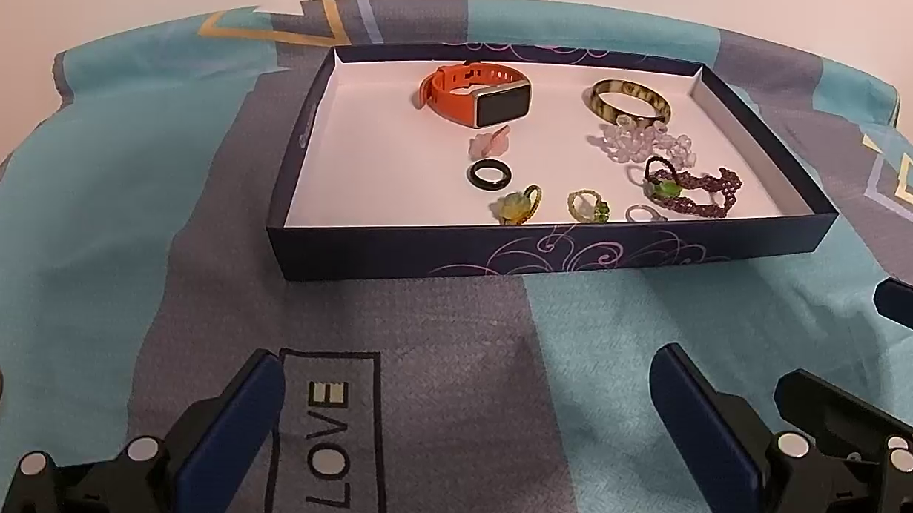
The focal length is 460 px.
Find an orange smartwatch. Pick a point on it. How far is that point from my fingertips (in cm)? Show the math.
Where the fingertips would meet: pixel (464, 342), depth: about 13.1 cm
Orange smartwatch: pixel (505, 100), depth: about 27.3 cm
Forward = object depth - fingertip depth = 27.3 - 13.1 = 14.2 cm
Right of the fingertips: about 2.5 cm
Down from the fingertips: about -11.1 cm
Straight-line distance = sqrt(forward^2 + right^2 + down^2) = sqrt(14.2^2 + 2.5^2 + (-11.1)^2) = 18.2 cm
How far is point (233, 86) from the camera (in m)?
0.315
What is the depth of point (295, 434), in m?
0.139
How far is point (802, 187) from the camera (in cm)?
22.7
